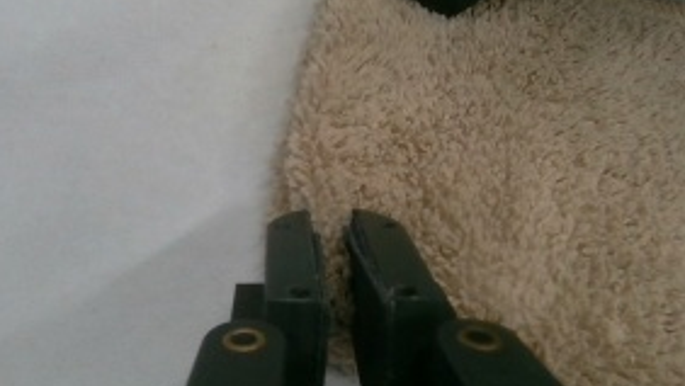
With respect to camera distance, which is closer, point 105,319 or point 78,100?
point 105,319

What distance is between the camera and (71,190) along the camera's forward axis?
0.355ft

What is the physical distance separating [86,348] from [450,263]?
7.1 cm

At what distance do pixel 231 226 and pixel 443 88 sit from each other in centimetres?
5.8

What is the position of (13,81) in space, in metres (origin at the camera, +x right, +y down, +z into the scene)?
(-0.077, -0.026, 0.116)

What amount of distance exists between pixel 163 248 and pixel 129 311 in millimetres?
15

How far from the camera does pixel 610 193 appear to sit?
0.121m

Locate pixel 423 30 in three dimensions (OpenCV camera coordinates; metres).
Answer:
(0.020, -0.040, 0.137)

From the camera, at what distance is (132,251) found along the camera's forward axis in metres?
0.106

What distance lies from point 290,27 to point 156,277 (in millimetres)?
81

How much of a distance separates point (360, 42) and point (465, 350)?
84 mm

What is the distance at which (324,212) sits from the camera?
0.329 ft

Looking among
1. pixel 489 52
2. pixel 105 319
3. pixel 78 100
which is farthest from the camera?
pixel 489 52

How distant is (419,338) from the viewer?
0.233 feet

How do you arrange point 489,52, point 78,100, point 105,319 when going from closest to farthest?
point 105,319, point 78,100, point 489,52

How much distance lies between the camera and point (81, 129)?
11.6cm

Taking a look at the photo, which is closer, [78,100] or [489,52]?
[78,100]

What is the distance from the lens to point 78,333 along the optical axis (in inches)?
3.75

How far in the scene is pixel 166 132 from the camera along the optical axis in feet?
0.400

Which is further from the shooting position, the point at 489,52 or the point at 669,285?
the point at 489,52

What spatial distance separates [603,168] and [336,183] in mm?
63

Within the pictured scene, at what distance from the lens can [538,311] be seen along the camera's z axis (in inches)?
3.96

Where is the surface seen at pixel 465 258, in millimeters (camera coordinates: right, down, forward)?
(22, 12, 102)
